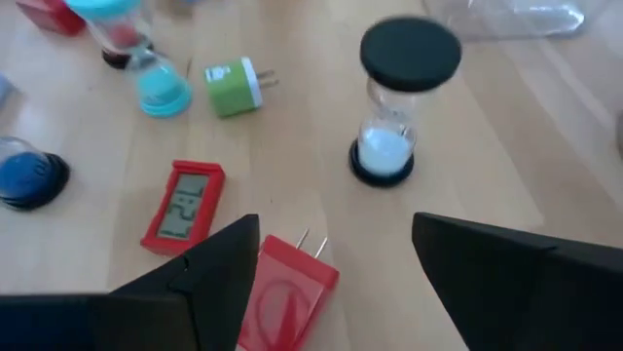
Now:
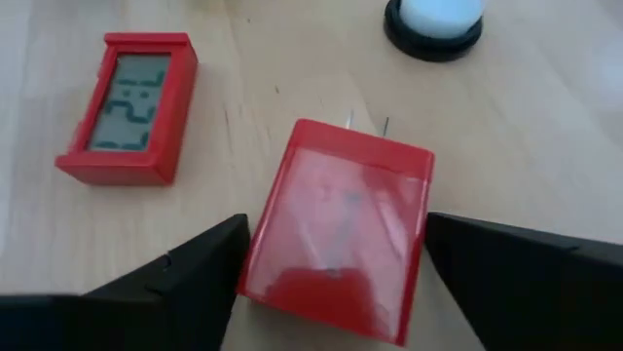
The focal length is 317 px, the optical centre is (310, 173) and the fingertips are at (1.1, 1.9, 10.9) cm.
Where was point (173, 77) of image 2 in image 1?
[208, 192]
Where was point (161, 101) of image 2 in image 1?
[199, 208]
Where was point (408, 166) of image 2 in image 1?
[321, 277]
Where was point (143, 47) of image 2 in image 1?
[194, 170]
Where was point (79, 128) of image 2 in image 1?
[153, 221]
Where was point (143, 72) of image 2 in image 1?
[192, 186]
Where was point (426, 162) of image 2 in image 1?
[332, 276]
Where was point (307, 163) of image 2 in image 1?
[269, 265]
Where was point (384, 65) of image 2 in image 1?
[344, 189]
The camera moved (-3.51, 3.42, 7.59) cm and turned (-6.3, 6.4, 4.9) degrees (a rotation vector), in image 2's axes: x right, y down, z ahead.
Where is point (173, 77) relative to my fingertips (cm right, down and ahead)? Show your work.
In image 1: (208, 192)
Lens distortion: small
Without the rotation = (208, 192) rotated by (6.3, -6.4, -4.9) degrees = (168, 168)
Disparity in y = 168 - 77 = 91 px
Pixels from centre = 168 - 173 = -5 px
Depth = (focal length * move down - pixels from centre * move ahead) / disparity = (317 * 3.42 - (-5) * 7.59) / 91 = (1084.14 - (-37.95)) / 91 = 1122.09 / 91 = 12.3 cm
Right of the camera = (x - centre x) * depth / focal length = (173 - 310) * 12.3 / 317 = -5.3 cm
Down from the camera = (y - centre y) * depth / focal length = (77 - 173) * 12.3 / 317 = -3.7 cm
From the fingertips = (right, down, depth) - fingertips = (-5.3, -3.7, 12.3) - (1.1, 1.9, 10.9) = (-6.4, -5.6, 1.4) cm
Would the fingertips close on that exact spot? no
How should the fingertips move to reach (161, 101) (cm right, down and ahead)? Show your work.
In image 1: (199, 208)
Lens distortion: small
Without the rotation = (199, 208) rotated by (6.3, -6.4, -4.9) degrees = (161, 185)
Disparity in y = 185 - 101 = 84 px
Pixels from centre = 185 - 173 = 12 px
Depth = (focal length * move down - pixels from centre * move ahead) / disparity = (317 * 3.42 - 12 * 7.59) / 84 = (1084.14 - 91.08) / 84 = 993.06 / 84 = 11.8 cm
Right of the camera = (x - centre x) * depth / focal length = (161 - 310) * 11.8 / 317 = -5.5 cm
Down from the camera = (y - centre y) * depth / focal length = (101 - 173) * 11.8 / 317 = -2.7 cm
From the fingertips = (right, down, depth) - fingertips = (-5.5, -2.7, 11.8) - (1.1, 1.9, 10.9) = (-6.6, -4.6, 0.9) cm
Would the fingertips close on that exact spot? no
